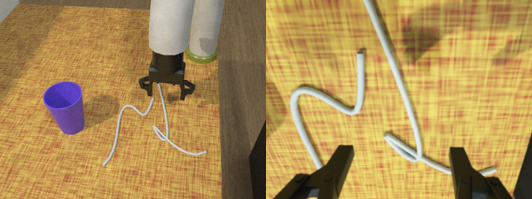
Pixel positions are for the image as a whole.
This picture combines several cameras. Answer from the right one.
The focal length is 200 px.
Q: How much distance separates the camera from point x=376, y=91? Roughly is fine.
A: About 187 mm.
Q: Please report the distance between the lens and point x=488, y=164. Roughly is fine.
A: About 227 mm.
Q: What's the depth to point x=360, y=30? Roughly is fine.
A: About 158 mm.
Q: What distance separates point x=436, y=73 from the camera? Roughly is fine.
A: About 172 mm.
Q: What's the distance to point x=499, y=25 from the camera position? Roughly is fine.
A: About 144 mm.
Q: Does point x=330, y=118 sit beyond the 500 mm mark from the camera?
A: Nope.
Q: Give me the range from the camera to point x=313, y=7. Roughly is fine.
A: About 151 mm.
